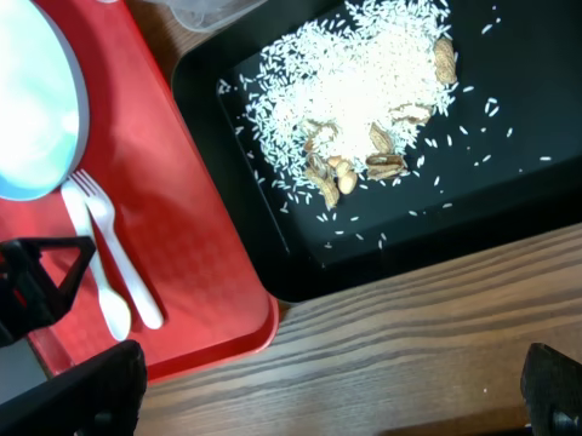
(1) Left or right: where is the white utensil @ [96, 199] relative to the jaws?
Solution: left
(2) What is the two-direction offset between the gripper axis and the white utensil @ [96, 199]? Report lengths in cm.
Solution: 21.2 cm left and 5.9 cm down
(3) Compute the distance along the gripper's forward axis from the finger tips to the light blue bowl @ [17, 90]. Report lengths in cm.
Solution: 28.4 cm
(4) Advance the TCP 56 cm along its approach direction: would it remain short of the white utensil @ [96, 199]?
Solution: no
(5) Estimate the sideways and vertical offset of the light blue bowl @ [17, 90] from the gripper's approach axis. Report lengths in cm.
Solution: 28.0 cm left and 3.1 cm up
